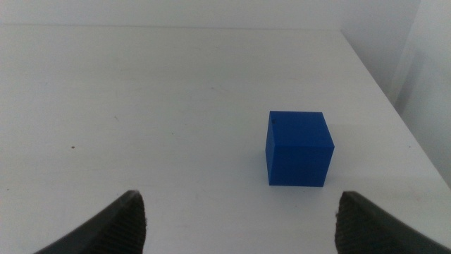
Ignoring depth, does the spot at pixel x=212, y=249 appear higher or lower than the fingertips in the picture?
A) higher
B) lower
B
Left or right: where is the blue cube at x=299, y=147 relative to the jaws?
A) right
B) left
A
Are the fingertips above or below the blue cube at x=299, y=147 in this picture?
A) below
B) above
A
